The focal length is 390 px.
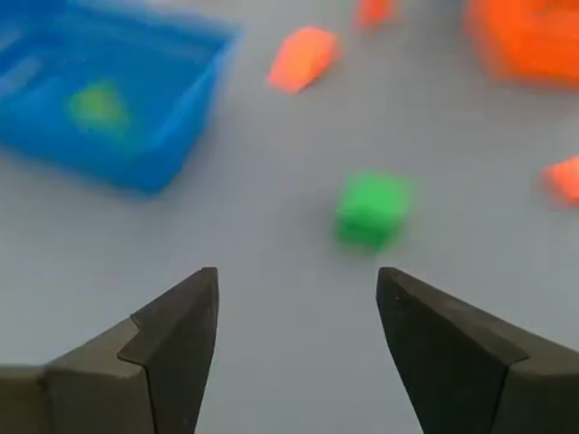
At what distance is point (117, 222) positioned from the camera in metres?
0.21

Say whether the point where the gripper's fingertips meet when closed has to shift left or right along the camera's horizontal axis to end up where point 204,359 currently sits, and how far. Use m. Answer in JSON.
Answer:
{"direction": "left", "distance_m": 0.022}

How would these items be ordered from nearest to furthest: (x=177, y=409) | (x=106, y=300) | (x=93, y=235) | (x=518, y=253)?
(x=177, y=409)
(x=106, y=300)
(x=93, y=235)
(x=518, y=253)

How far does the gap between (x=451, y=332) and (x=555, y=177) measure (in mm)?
276

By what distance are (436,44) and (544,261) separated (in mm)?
251

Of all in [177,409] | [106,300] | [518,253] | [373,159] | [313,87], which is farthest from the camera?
[313,87]

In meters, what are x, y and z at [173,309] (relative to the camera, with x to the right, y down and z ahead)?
(-0.023, 0.018, 0.077)

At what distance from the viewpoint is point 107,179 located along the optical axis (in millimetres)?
217

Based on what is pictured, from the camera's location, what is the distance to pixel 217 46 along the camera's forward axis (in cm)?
24.8

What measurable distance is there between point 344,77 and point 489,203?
15.6 centimetres

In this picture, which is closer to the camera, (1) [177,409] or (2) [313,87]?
(1) [177,409]

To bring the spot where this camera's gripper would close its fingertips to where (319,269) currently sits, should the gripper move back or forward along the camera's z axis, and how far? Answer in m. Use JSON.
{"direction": "forward", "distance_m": 0.108}

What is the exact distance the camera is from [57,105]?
26.0 cm

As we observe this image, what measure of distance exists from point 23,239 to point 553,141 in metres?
0.38

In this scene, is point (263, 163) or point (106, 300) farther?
point (263, 163)

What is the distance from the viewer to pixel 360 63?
356 mm

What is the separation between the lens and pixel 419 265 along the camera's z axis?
0.23 m

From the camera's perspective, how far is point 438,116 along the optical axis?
0.33 m

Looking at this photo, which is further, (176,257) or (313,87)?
(313,87)

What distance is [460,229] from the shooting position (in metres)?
0.25

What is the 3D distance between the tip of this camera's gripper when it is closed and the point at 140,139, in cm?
11.9

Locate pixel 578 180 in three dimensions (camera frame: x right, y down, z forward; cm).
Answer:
(19.7, -2.5, 27.9)

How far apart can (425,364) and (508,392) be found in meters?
0.02

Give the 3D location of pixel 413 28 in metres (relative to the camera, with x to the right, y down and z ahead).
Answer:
(0.127, -0.196, 0.414)

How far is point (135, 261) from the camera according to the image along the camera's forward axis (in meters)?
0.20

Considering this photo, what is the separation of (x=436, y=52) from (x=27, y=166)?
14.45 inches

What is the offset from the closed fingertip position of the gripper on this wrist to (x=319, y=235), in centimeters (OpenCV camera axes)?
(1.4, -0.9, 12.2)
